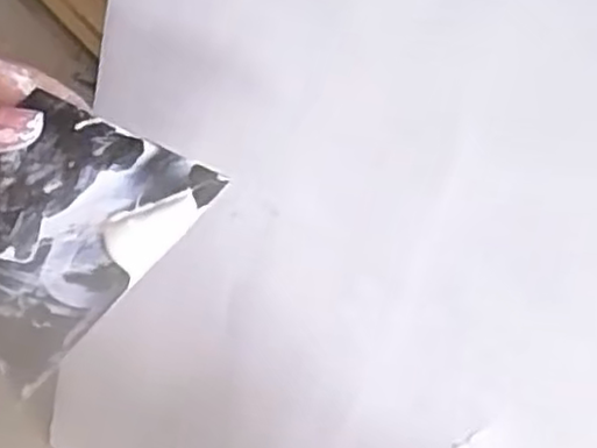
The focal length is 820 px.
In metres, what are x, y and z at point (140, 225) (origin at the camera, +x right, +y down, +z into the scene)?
(-0.060, 0.000, 0.306)

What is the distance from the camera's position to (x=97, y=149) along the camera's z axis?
327 millimetres

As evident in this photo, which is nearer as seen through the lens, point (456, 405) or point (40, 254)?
point (40, 254)

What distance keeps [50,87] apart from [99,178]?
5.4cm

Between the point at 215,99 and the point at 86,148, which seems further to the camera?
the point at 215,99

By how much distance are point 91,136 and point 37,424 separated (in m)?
0.506

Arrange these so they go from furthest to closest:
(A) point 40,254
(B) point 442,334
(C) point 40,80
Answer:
1. (B) point 442,334
2. (C) point 40,80
3. (A) point 40,254

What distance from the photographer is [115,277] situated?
0.989 ft

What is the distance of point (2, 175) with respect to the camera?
32.7 centimetres

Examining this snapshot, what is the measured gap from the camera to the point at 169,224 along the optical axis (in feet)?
1.001

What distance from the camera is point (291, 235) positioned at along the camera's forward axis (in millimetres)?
445

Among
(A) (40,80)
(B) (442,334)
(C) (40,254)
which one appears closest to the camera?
(C) (40,254)

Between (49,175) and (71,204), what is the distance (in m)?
0.019

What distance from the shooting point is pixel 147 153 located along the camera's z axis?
0.321 meters

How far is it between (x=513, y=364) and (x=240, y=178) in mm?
169

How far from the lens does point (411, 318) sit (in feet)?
1.400

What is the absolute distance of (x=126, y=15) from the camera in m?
0.424

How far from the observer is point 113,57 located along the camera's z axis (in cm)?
44.2

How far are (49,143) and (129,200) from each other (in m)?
0.047

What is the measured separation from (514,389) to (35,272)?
0.796 feet

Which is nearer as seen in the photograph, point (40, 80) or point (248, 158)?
point (40, 80)

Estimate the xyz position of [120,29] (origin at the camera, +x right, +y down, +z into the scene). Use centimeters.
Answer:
(-9.5, -10.4, 42.9)

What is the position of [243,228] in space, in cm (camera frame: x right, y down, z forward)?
(-3.1, 0.3, 46.1)
